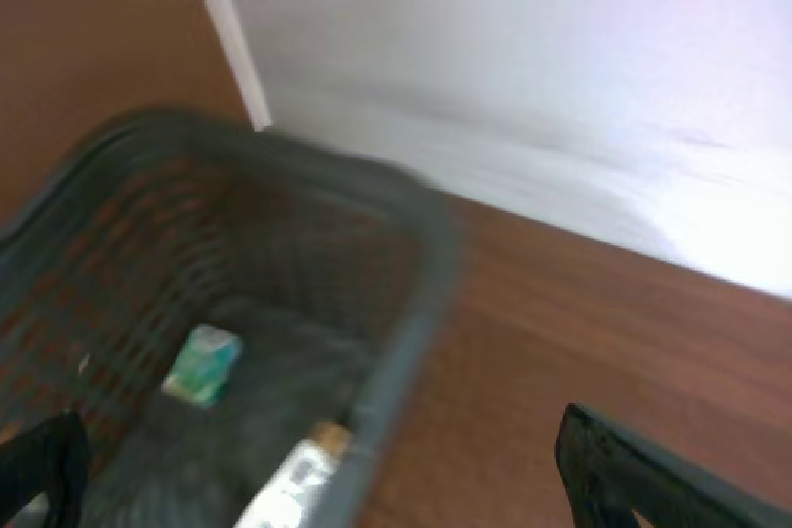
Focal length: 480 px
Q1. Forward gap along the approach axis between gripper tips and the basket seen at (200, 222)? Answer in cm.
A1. 34.6 centimeters

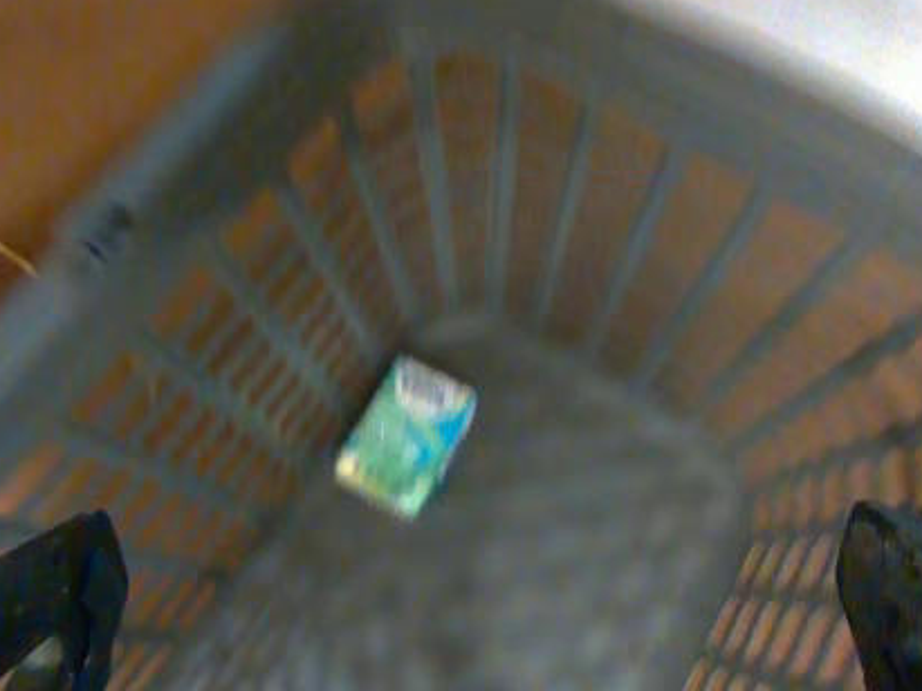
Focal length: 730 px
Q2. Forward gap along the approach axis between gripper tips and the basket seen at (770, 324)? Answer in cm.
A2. 20.0 centimeters

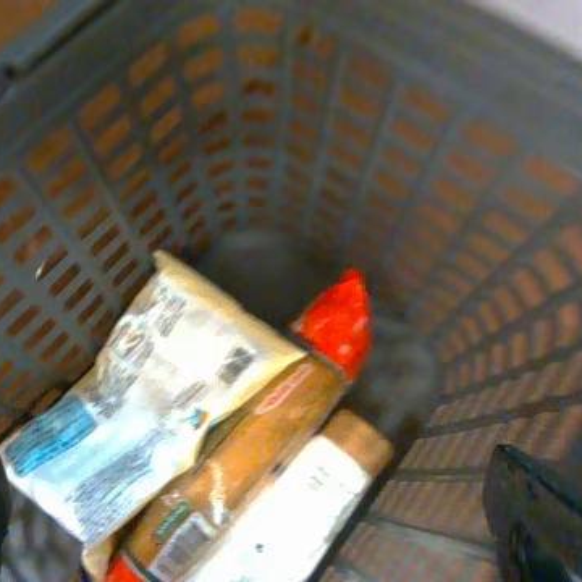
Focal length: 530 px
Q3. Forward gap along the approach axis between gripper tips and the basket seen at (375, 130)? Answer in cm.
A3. 23.7 centimeters

